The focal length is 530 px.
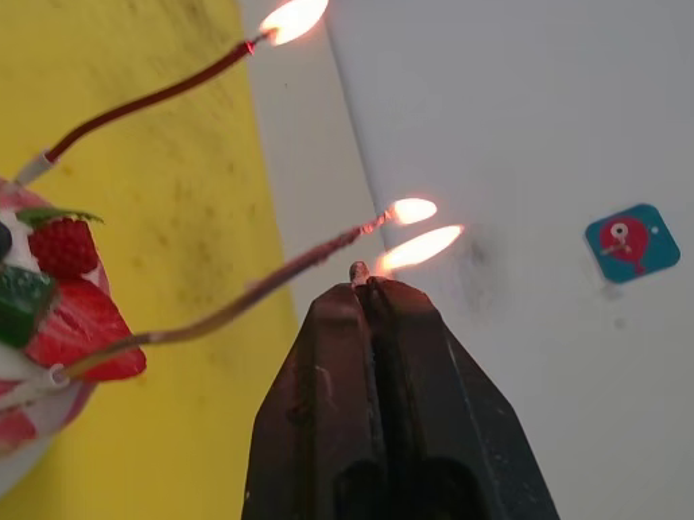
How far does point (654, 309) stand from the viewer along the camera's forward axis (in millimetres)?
570

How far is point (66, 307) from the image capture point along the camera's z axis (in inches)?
5.57

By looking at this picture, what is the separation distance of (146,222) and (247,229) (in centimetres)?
10.8

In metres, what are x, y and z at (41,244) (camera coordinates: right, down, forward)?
(-0.085, -0.004, 0.141)

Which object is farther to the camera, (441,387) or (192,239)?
(192,239)

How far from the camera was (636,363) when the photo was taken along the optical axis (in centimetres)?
56.9

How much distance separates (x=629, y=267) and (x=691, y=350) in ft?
0.328

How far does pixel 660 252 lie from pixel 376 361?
591mm

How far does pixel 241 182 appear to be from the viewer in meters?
0.428

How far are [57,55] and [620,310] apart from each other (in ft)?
1.891

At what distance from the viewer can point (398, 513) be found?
66mm

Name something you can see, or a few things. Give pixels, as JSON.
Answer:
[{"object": "match", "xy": [357, 272]}]

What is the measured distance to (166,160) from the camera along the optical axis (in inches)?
13.75

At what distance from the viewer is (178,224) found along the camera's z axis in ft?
1.109

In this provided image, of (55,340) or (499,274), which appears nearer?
(55,340)

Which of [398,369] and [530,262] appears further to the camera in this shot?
[530,262]

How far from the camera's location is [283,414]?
6.7 centimetres

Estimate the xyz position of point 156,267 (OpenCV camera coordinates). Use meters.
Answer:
(-0.113, 0.004, 0.308)
